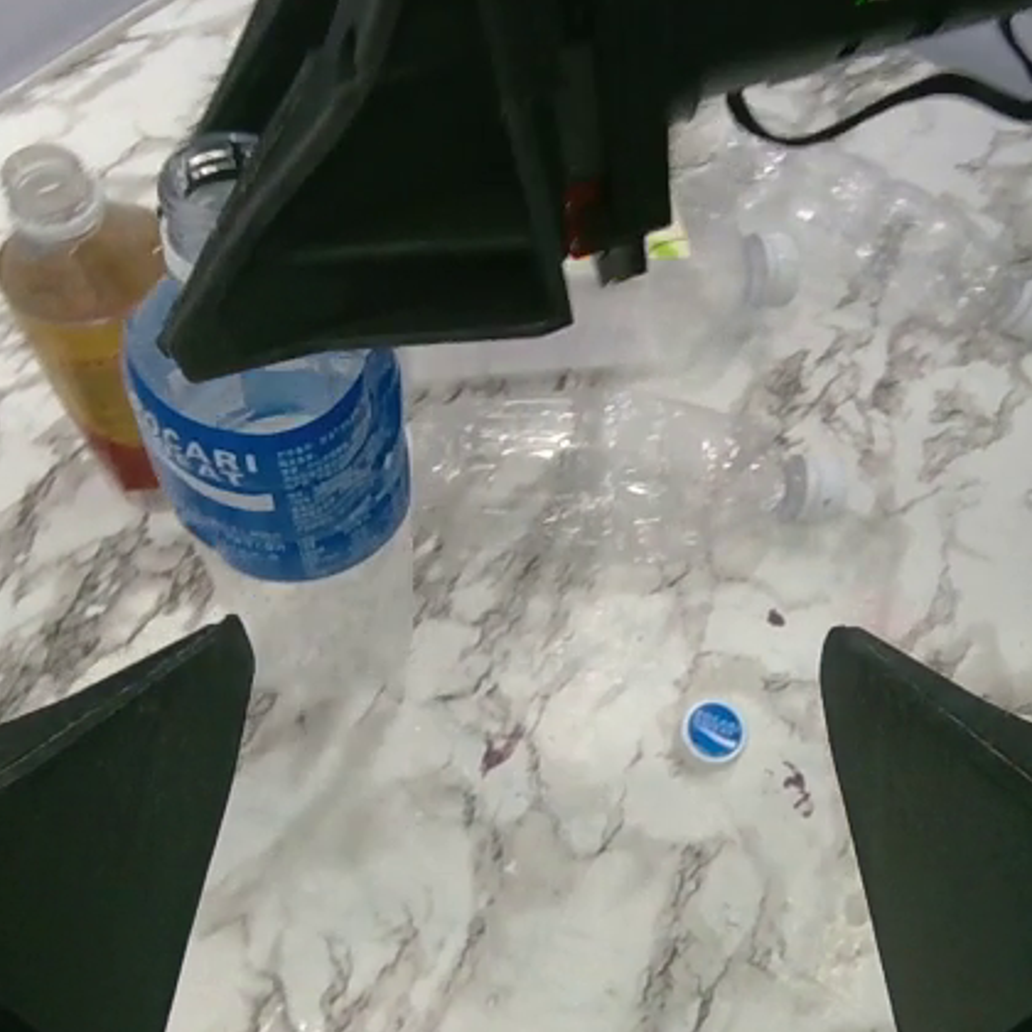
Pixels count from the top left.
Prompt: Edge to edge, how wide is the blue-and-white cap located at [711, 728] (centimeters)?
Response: 2.9 cm

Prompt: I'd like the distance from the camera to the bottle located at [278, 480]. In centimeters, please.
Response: 22.4 cm

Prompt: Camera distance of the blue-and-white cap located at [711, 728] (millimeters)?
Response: 425 mm

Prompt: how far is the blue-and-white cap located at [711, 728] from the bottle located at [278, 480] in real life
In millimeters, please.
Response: 259 mm

